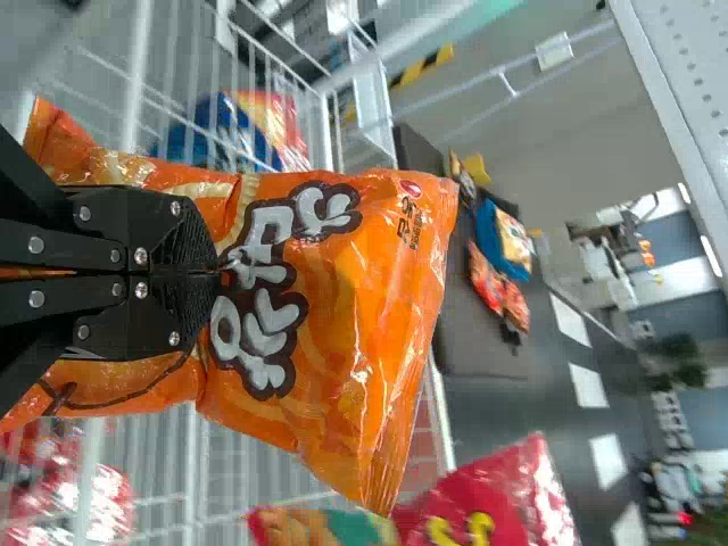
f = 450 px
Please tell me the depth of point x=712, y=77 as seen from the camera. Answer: Approx. 34 centimeters
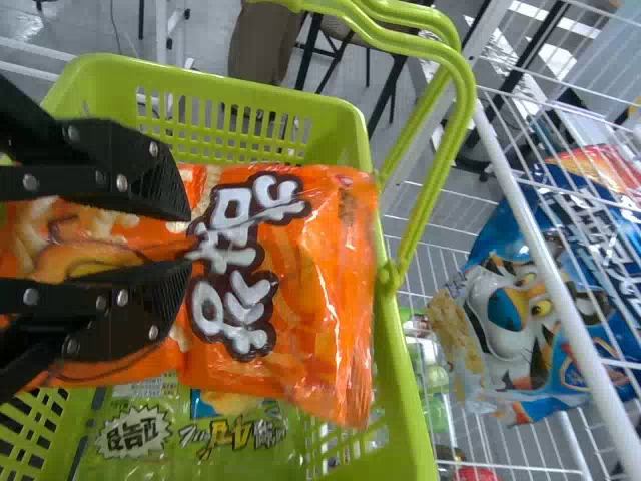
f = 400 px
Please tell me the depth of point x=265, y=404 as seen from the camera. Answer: Approx. 36 centimeters
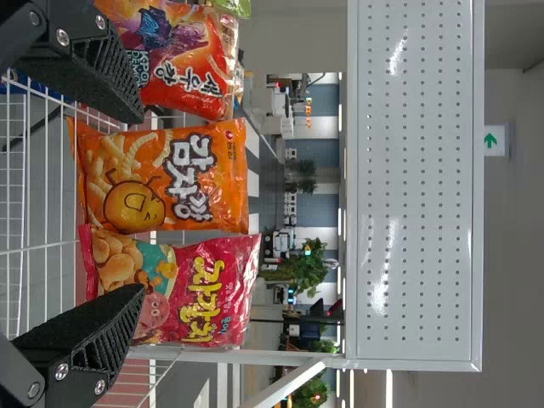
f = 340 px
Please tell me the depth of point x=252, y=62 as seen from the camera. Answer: Approx. 215 centimeters
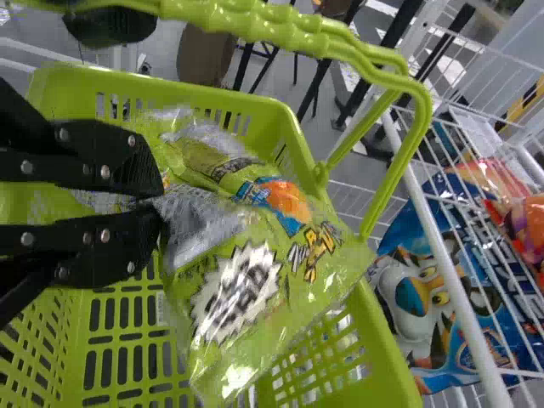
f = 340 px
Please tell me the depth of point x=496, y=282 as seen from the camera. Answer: Approx. 37 centimeters
